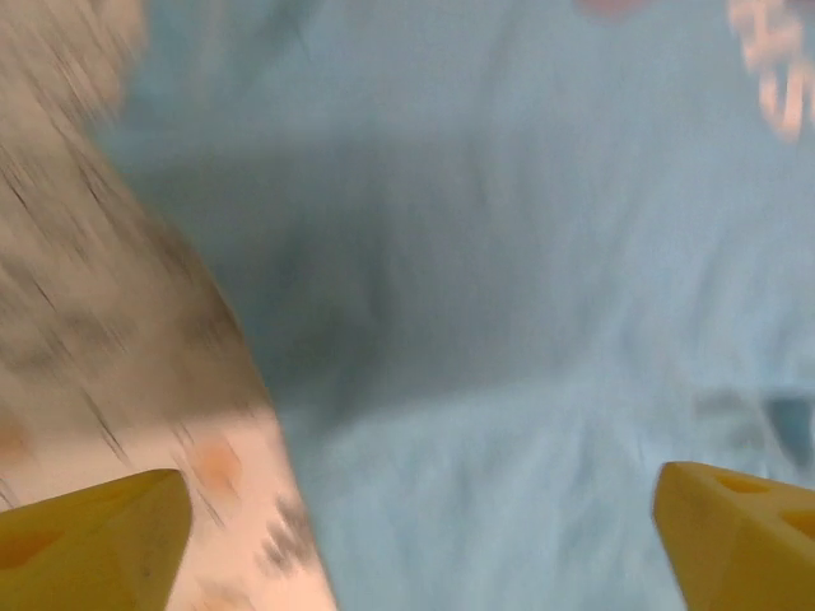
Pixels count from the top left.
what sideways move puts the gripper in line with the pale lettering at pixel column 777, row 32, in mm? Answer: 148 mm to the right
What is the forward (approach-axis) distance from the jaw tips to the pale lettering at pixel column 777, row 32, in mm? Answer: approx. 163 mm
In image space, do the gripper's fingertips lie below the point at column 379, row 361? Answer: yes
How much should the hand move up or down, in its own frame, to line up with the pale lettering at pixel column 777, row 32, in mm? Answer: 85 mm up
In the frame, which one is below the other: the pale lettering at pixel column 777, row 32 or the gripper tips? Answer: the gripper tips
